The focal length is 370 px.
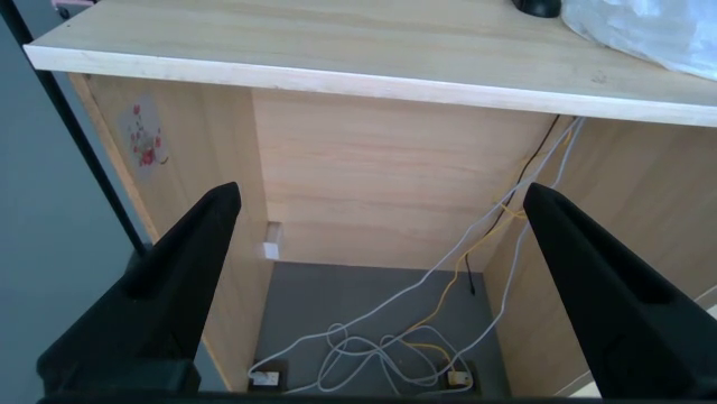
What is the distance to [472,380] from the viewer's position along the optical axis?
1104 millimetres

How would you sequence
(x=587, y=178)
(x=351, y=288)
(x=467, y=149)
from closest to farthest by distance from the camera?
(x=587, y=178) → (x=467, y=149) → (x=351, y=288)

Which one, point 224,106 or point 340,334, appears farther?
point 340,334

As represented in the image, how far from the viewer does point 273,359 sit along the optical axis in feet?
3.614

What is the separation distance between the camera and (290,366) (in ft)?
3.592

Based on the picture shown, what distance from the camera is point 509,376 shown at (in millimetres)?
1118

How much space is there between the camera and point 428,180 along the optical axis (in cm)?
103.0

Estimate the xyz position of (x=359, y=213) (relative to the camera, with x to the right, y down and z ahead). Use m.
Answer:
(-0.001, 0.008, 1.131)

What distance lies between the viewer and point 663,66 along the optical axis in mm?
368

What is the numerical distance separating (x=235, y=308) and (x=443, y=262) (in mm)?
721

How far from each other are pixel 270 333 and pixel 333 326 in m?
0.192

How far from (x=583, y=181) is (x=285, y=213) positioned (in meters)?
0.785

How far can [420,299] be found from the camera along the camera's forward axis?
4.115 ft

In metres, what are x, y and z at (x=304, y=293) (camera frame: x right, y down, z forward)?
(-0.182, 0.271, 1.240)

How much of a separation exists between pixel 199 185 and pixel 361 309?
2.536 feet

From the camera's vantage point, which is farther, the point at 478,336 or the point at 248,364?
the point at 478,336

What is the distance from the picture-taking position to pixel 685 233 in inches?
24.03

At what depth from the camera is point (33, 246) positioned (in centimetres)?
106.9

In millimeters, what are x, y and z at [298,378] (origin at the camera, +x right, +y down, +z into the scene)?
(-174, 479, 1077)

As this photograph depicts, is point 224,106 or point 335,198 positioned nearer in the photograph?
point 224,106

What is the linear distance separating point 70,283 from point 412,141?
1.013m

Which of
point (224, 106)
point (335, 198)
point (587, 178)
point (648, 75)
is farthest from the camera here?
point (335, 198)

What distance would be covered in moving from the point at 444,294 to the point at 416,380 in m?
0.300
